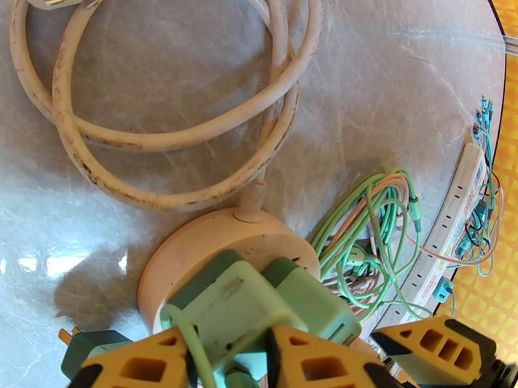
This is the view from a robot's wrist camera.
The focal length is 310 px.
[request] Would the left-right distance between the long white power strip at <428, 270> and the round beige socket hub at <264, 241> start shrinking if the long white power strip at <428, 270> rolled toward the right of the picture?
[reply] no
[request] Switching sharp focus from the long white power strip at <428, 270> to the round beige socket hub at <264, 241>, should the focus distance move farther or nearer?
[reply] nearer
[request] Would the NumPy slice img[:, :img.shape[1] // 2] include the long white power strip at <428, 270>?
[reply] no
